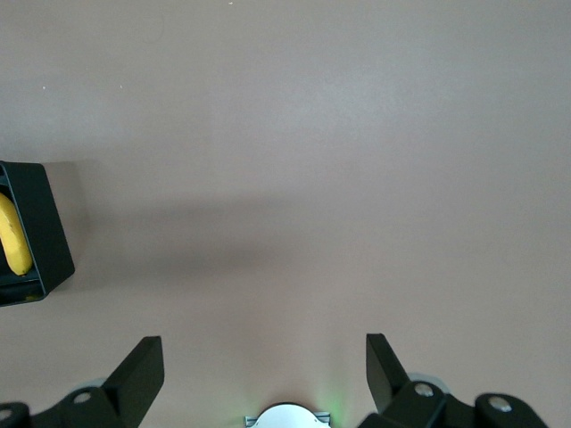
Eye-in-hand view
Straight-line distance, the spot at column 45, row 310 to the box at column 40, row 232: 213 millimeters.
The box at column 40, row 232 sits 592 millimeters from the camera.
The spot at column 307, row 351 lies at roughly 713 millimeters from the camera.
